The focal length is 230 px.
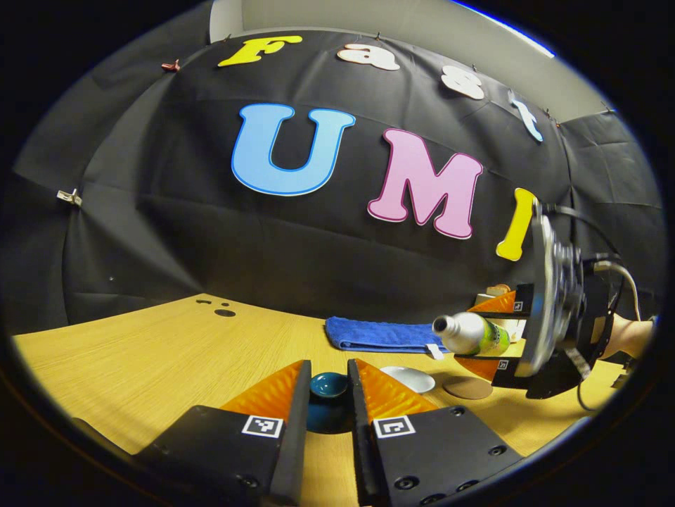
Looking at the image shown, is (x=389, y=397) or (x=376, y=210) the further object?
(x=376, y=210)

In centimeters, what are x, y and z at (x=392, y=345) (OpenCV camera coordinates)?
(12.0, 22.5, 44.7)

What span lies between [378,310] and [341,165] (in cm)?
50.0

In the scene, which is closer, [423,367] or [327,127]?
[423,367]

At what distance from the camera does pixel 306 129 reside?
1.859 ft

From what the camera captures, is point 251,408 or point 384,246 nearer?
point 251,408

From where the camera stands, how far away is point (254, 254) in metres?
0.612

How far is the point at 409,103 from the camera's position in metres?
0.623

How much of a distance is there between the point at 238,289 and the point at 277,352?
344mm

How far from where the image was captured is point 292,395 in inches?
3.35

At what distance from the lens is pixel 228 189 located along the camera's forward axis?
55.3 cm

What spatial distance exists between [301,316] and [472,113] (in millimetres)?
1148

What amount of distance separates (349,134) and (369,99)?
195 mm

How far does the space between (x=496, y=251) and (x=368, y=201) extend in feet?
1.774

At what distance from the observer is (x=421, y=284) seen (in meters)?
0.685

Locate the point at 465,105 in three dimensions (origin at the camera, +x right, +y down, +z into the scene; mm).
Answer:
(574, -756, 674)

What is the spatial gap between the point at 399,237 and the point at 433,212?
0.499 ft

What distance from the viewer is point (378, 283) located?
0.668 meters

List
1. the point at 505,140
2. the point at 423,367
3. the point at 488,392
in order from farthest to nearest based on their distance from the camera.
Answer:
the point at 505,140
the point at 423,367
the point at 488,392

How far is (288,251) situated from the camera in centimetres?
62.2

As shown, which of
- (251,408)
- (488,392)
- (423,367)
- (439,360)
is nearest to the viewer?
(251,408)

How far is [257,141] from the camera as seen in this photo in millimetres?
541

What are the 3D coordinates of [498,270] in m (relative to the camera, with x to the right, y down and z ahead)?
(0.614, 0.067, 0.709)
